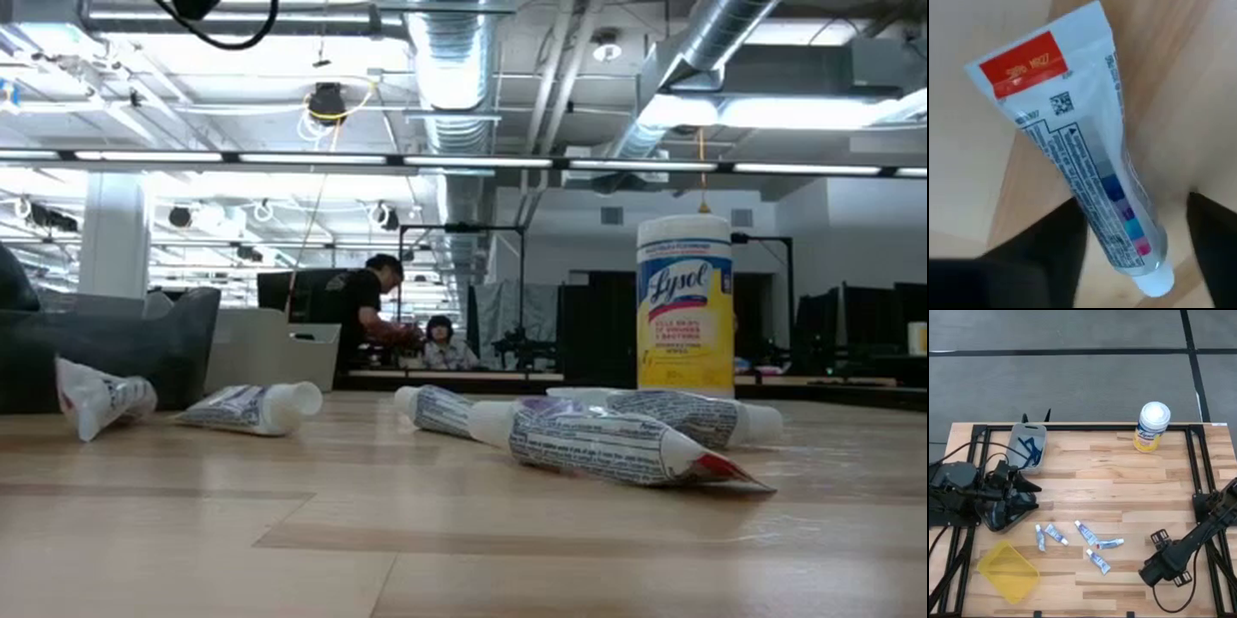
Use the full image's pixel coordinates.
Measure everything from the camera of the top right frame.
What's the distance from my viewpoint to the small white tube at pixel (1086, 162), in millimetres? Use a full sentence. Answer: Measured from the camera, the small white tube at pixel (1086, 162) is 70 millimetres away.
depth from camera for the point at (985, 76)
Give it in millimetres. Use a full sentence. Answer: The point at (985, 76) has a depth from the camera of 63 millimetres.
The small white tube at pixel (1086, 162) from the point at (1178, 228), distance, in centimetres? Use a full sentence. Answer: The straight-line distance between the small white tube at pixel (1086, 162) and the point at (1178, 228) is 6.5 centimetres.
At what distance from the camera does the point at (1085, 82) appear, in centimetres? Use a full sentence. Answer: The distance between the lens and the point at (1085, 82) is 6.2 centimetres.
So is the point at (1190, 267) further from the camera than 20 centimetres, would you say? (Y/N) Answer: N.
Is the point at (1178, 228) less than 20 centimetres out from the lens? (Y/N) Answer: Y.
